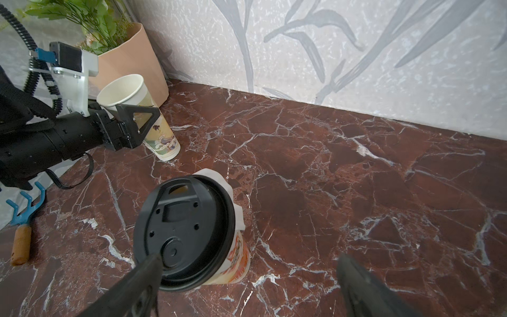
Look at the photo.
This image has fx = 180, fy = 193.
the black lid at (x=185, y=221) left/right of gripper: Left.
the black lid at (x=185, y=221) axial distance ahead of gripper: 4.3 cm.
